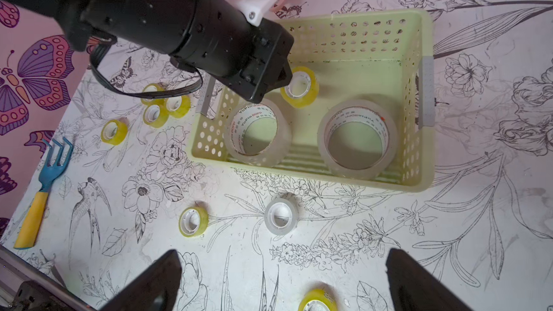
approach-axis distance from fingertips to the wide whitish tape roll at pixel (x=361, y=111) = 22 cm
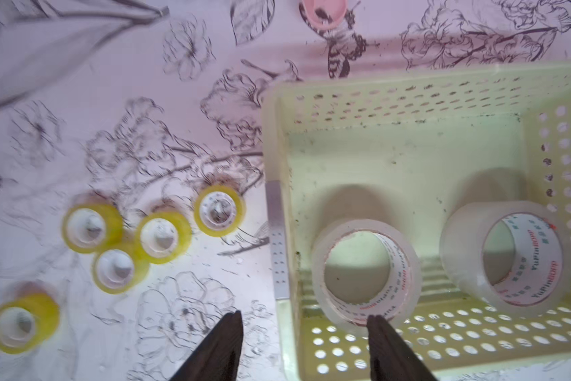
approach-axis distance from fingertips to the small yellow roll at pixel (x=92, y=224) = 14 cm
